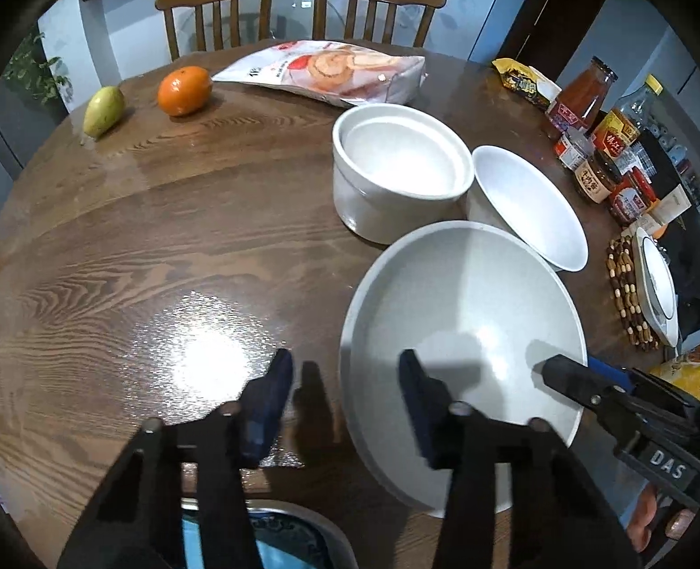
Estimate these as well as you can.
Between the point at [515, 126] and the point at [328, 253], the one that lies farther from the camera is the point at [515, 126].
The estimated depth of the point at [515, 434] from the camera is 2.4 inches.
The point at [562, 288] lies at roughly 5.0 inches from the camera.
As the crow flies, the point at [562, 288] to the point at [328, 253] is 5.9 inches.
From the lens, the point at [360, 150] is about 6.1 inches away.
